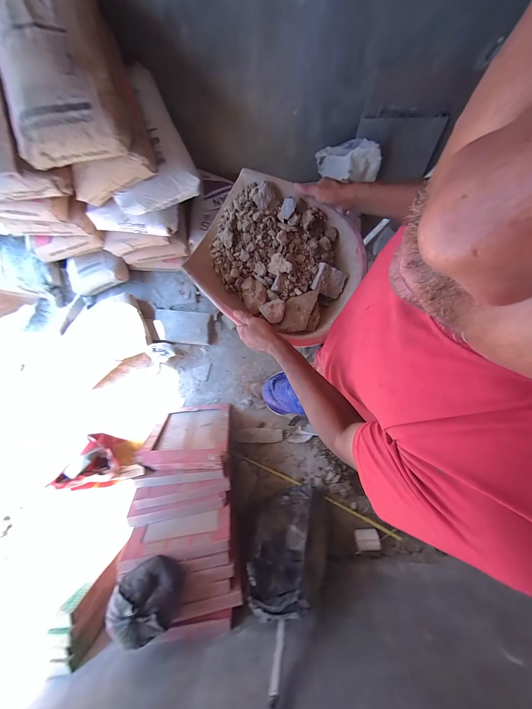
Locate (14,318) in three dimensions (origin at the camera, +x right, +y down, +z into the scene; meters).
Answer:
(-1.535, -0.220, 1.456)

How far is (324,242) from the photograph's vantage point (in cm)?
65.7

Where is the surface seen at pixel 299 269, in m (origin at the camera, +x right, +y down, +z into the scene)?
(0.092, -0.232, 0.655)

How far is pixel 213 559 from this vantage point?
35.95 inches

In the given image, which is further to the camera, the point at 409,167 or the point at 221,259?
the point at 409,167

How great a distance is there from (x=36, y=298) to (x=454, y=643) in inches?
99.45

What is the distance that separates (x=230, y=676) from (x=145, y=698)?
0.25 meters

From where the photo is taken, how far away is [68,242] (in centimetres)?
114.6

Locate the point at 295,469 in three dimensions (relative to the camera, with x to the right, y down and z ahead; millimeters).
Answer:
(166, 653, 1359)

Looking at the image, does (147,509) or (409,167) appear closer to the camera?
(147,509)

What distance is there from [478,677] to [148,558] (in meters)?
1.07

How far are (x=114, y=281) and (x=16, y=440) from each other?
3.653ft

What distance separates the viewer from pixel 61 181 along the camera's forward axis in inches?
35.53

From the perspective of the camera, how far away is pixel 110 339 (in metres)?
1.38

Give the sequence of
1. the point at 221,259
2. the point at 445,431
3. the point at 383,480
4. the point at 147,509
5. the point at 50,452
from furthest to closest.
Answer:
the point at 50,452 > the point at 147,509 > the point at 221,259 > the point at 383,480 > the point at 445,431

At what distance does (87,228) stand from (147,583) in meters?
1.47

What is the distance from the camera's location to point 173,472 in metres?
1.07

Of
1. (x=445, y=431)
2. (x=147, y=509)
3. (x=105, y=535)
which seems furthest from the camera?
(x=105, y=535)

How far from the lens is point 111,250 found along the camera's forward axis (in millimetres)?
1266

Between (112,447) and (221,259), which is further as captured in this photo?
(112,447)

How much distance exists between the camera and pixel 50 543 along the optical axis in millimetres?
1194

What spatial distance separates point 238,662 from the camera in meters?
0.78

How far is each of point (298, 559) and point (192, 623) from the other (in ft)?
1.48
